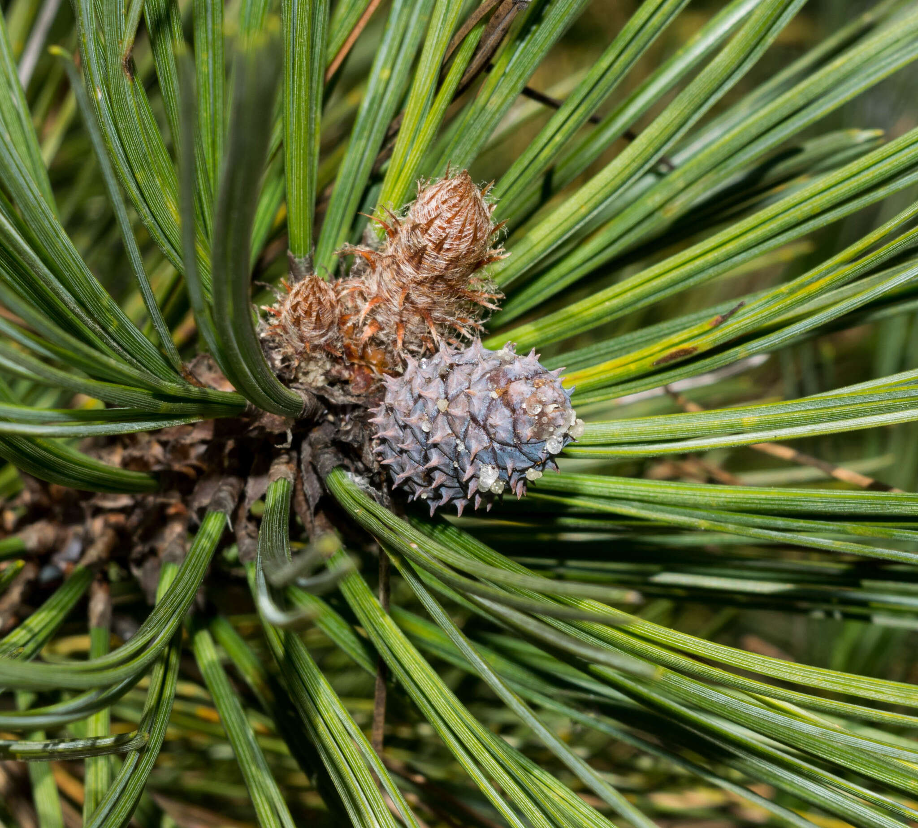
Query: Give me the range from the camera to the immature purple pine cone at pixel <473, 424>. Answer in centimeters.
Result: I'd estimate 10.1 centimeters.
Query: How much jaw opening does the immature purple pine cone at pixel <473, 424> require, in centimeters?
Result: The immature purple pine cone at pixel <473, 424>: about 1.6 centimeters.
